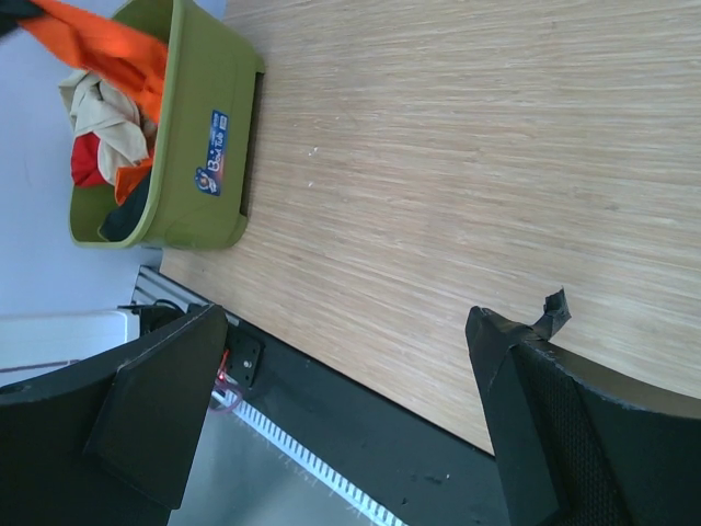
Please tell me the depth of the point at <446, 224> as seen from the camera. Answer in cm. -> About 45.9 centimeters
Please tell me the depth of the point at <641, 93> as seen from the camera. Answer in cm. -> About 36.0 centimeters
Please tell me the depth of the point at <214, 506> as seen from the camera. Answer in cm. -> About 63.1 centimeters
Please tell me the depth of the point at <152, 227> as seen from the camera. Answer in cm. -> About 54.3 centimeters
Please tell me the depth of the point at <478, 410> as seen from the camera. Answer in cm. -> About 41.5 centimeters
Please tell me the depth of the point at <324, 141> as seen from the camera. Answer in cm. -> About 58.6 centimeters
